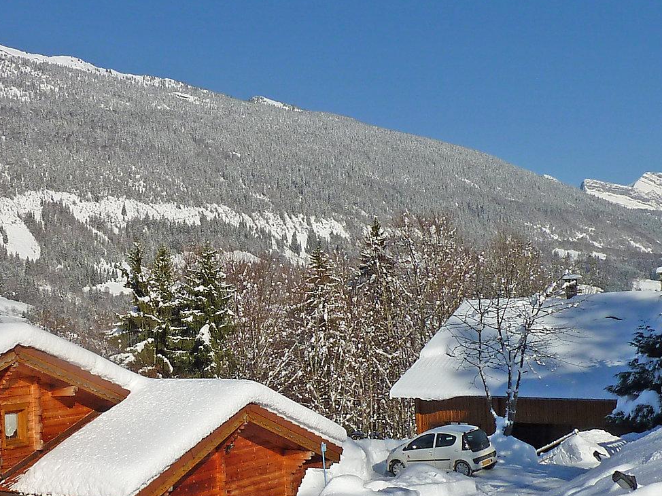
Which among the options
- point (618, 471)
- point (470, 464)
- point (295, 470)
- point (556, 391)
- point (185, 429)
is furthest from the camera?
point (556, 391)

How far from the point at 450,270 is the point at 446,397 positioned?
54.6ft

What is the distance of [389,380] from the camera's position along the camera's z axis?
46.7 meters

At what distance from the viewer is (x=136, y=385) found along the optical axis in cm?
1969

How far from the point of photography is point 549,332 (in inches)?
1456

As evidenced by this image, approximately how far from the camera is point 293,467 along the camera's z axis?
21.9 m

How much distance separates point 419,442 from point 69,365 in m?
13.6

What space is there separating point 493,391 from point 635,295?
30.7 ft

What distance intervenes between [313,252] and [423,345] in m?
8.44

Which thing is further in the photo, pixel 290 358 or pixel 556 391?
pixel 290 358

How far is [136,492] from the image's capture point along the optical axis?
15.4m

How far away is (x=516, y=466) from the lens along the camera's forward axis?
27508 millimetres

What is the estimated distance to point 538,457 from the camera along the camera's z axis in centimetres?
2922

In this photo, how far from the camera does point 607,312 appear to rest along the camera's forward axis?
1528 inches

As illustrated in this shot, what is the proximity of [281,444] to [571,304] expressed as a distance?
22556 millimetres

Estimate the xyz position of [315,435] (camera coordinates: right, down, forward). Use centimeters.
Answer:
(-43, 489, 2143)

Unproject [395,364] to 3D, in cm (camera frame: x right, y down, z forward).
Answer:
(358, 669, 4744)

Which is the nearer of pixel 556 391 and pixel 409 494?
pixel 409 494

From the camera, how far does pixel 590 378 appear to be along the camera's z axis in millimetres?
34339

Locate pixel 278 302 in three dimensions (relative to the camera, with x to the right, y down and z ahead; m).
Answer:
(-3.46, 3.63, 53.92)

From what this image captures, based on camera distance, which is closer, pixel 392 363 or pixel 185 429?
pixel 185 429

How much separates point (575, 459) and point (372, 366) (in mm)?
21432

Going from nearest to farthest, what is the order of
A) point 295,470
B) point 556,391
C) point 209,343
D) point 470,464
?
point 295,470, point 470,464, point 556,391, point 209,343
